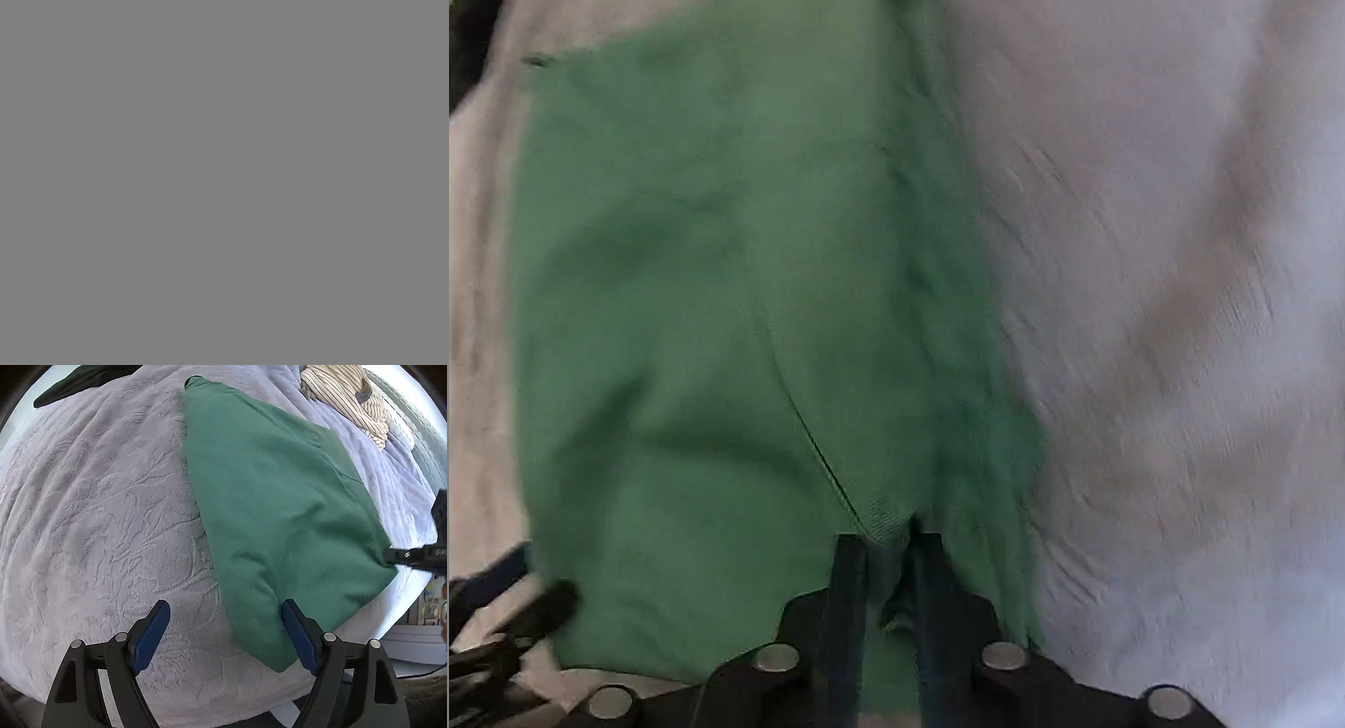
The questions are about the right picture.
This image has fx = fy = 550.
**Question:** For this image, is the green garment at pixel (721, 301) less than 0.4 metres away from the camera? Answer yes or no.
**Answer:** Yes.

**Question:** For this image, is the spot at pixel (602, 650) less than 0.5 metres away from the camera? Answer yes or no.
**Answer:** Yes.

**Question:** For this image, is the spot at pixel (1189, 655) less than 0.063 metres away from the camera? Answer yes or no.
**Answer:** No.

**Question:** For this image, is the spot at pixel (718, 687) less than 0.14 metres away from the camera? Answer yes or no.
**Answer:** Yes.

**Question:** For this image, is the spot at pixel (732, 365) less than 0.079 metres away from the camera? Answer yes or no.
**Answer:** No.

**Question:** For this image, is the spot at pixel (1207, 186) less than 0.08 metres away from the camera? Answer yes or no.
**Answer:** No.

